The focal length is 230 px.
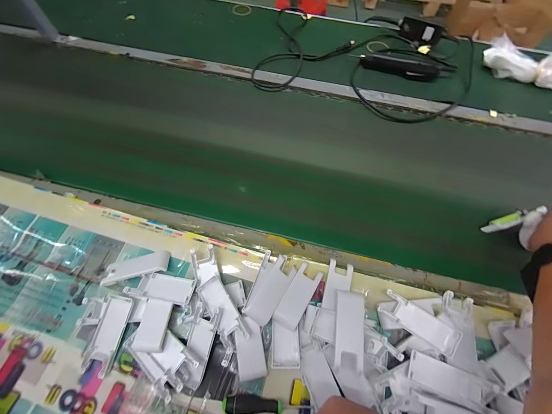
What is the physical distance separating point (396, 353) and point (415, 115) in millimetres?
534

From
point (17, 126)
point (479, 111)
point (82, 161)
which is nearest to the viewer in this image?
point (479, 111)

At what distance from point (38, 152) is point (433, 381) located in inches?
50.59

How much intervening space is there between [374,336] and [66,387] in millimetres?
439

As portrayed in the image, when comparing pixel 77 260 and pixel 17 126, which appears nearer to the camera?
pixel 77 260

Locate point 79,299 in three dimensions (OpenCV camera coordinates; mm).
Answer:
(-317, 149, 376)

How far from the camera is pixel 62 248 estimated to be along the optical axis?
0.408m

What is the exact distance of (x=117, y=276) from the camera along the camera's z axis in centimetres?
37.4

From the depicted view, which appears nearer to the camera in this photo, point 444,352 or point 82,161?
point 444,352

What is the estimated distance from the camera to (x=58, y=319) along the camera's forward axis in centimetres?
36.1

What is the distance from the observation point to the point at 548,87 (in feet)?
1.992

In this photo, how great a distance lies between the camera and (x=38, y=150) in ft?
2.774

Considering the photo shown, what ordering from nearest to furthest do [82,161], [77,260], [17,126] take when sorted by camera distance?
[77,260] → [17,126] → [82,161]

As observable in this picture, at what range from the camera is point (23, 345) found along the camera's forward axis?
0.342 m

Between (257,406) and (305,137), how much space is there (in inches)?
25.42

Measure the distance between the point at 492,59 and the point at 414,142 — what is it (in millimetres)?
292

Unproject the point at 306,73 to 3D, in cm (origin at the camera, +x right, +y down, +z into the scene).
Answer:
(8.3, -35.9, 62.8)

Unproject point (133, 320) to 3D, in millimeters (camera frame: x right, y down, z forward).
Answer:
(-221, 176, 362)

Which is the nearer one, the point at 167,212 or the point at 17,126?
the point at 167,212

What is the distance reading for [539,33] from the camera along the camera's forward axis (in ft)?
5.624

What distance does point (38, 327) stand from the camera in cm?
35.4

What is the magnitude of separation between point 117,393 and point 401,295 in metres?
0.442

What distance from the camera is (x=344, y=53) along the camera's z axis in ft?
2.151
